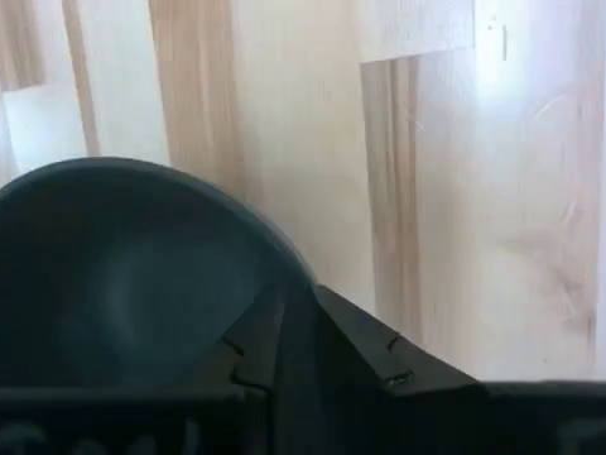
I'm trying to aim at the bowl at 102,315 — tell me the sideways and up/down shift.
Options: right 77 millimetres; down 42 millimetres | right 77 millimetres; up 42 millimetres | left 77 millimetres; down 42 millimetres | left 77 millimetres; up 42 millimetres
left 77 millimetres; down 42 millimetres
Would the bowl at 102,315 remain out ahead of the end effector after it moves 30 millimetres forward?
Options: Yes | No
Yes
